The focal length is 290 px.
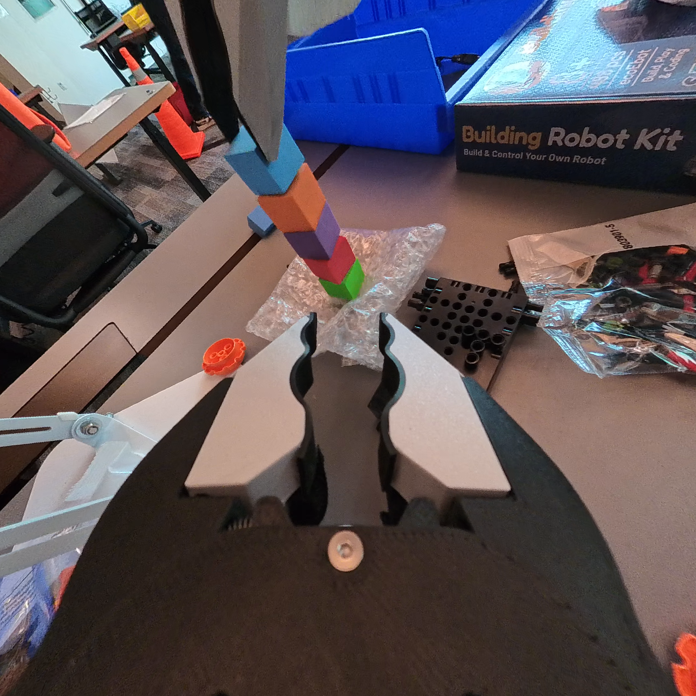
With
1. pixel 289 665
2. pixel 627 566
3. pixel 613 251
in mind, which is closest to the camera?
pixel 289 665

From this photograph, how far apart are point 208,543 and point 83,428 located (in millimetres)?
281

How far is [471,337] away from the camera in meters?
0.169

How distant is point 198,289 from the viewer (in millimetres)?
337

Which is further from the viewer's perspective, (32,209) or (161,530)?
(32,209)

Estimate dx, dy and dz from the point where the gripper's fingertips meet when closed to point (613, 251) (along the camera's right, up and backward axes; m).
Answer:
(0.169, 0.046, -0.035)

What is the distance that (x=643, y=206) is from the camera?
0.204 metres

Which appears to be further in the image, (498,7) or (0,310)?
(0,310)

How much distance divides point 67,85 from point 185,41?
718.4cm

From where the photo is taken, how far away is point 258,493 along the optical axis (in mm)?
64

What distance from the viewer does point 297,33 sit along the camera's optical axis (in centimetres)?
11.1

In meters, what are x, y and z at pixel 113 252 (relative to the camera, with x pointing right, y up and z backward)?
(-0.879, 0.356, -1.094)

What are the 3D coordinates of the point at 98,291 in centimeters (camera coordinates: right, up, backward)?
(-92.0, 20.7, -107.8)

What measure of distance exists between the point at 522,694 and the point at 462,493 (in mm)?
28

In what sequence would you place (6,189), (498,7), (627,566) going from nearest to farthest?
(627,566), (498,7), (6,189)

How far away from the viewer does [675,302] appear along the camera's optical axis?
16.2 centimetres

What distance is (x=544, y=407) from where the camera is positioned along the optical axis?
166mm

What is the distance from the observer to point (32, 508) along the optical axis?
252 millimetres

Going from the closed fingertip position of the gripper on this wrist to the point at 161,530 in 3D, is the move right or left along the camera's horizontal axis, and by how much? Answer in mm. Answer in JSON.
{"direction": "left", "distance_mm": 36}

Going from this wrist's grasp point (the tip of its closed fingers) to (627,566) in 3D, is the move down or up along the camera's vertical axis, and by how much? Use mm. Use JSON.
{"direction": "down", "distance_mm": 110}

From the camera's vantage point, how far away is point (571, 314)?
171 mm

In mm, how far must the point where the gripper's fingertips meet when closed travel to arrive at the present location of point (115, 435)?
244

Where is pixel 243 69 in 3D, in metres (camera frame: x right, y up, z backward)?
(-0.038, 0.102, -0.107)

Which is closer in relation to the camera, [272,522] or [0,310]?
[272,522]

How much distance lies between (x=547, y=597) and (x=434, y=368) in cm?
6.1

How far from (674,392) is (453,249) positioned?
0.161 meters

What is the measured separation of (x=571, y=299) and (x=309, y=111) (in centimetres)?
38.0
